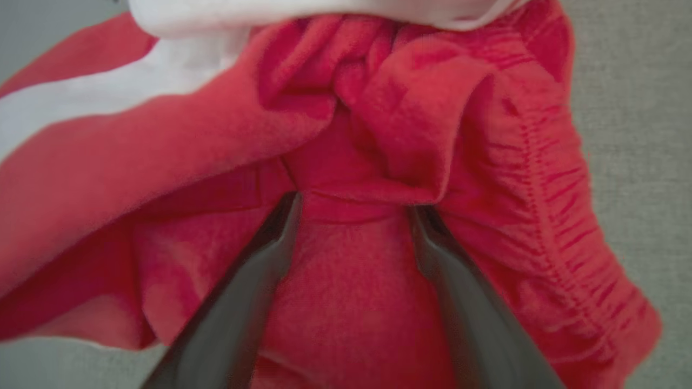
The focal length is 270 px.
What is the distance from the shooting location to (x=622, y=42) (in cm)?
9.7

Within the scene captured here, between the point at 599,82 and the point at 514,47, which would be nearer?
the point at 514,47

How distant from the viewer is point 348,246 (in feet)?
0.33

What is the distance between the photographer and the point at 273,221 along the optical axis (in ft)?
0.28

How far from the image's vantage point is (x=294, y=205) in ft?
0.31

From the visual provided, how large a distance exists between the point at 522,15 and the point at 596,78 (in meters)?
0.05

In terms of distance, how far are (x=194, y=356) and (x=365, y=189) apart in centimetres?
6.6

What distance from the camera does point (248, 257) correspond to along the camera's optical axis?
72 millimetres

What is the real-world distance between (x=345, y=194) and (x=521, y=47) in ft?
0.23

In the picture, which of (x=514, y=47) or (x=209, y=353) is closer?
(x=209, y=353)

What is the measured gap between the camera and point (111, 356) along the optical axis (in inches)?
4.88

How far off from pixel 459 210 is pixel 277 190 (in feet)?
0.22

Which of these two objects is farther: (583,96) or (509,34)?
(583,96)

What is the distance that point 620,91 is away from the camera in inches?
3.73

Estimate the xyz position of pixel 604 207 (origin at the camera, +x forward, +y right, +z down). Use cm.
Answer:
(9.1, 9.3, 0.8)

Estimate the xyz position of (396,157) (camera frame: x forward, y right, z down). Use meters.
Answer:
(0.083, 0.016, -0.009)

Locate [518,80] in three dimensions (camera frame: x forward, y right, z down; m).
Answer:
(0.073, 0.049, -0.030)

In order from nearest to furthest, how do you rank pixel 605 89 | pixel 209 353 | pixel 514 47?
1. pixel 209 353
2. pixel 514 47
3. pixel 605 89

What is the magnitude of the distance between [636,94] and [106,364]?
0.861 feet

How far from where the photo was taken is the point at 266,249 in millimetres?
76

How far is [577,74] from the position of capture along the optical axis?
0.10 metres

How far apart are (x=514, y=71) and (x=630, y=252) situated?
3.07 inches

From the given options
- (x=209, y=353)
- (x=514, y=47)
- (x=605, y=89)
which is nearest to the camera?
(x=209, y=353)
